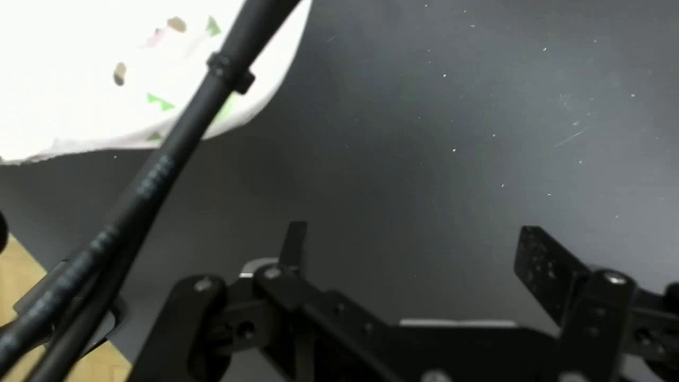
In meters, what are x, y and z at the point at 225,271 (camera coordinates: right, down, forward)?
(-0.102, 0.069, 0.341)

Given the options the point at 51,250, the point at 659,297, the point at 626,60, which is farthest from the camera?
the point at 51,250

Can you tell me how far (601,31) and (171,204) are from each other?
36.2 cm

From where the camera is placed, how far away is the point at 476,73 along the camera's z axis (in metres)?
0.293

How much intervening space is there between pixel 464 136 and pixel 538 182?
6.6cm

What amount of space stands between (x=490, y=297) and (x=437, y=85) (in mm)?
175

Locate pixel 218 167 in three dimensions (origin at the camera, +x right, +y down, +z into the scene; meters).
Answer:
(-0.104, -0.021, 0.328)

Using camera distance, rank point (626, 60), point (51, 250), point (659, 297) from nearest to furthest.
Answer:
point (659, 297), point (626, 60), point (51, 250)

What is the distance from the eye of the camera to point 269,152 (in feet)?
1.053

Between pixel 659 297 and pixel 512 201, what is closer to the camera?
pixel 659 297

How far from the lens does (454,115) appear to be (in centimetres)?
29.9

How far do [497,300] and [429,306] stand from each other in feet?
0.177

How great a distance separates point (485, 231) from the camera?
30.9 centimetres

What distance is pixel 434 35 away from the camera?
29.3 cm

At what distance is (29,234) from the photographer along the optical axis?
0.359m

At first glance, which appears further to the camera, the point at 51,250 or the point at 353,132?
the point at 51,250

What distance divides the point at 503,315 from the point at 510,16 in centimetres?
23.1

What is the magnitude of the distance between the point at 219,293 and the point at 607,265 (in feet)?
1.017

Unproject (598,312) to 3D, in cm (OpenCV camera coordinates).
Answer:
(6.1, 2.8, 9.2)

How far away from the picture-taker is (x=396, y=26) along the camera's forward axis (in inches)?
11.61

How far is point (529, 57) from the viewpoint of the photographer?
0.287 metres

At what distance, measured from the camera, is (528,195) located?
30.1 centimetres

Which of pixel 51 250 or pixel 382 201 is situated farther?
pixel 51 250
